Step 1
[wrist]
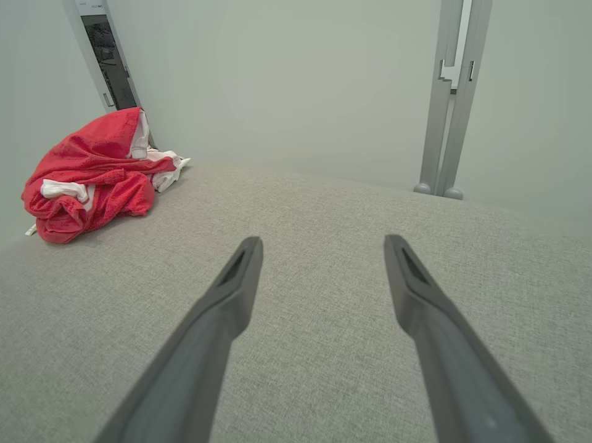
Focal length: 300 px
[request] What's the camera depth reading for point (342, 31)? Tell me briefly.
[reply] Estimated at 62.4 centimetres.
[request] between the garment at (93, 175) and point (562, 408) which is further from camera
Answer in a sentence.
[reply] I'd go with the garment at (93, 175).
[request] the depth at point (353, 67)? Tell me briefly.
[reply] Somewhere near 65.0 centimetres.
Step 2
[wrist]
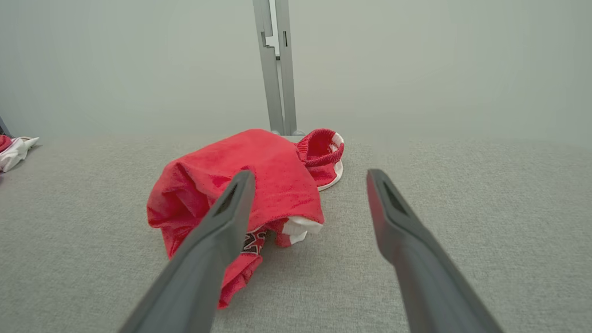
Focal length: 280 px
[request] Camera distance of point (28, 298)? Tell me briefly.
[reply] About 23.7 centimetres.
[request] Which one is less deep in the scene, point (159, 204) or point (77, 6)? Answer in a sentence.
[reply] The closer one is point (159, 204).
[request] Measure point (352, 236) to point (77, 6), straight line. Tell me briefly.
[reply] roughly 89.8 centimetres
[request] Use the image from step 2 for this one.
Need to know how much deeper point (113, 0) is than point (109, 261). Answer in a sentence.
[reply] It's 42.0 centimetres farther away.
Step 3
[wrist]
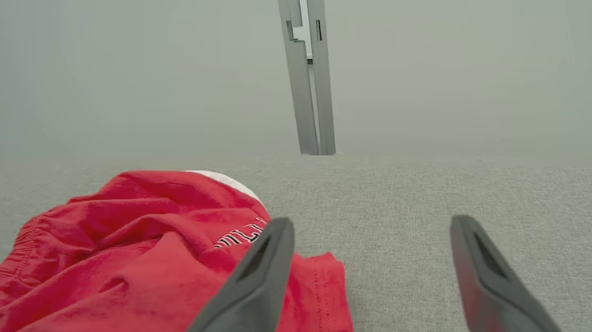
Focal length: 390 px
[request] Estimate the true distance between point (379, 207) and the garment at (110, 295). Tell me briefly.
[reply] 22.4 centimetres or so.
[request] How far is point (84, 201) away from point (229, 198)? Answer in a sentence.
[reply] The distance is about 11.8 centimetres.
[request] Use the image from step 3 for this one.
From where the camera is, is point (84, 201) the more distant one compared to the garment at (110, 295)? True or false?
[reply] true
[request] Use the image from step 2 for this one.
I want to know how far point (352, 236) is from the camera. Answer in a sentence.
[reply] The depth is 26.5 centimetres.
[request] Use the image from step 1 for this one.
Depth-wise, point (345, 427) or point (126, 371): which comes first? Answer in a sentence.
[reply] Point (345, 427) sits closer.
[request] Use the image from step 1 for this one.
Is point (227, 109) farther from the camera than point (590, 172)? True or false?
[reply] true
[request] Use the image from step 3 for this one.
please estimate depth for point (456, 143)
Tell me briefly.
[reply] Depth: 75.6 centimetres.
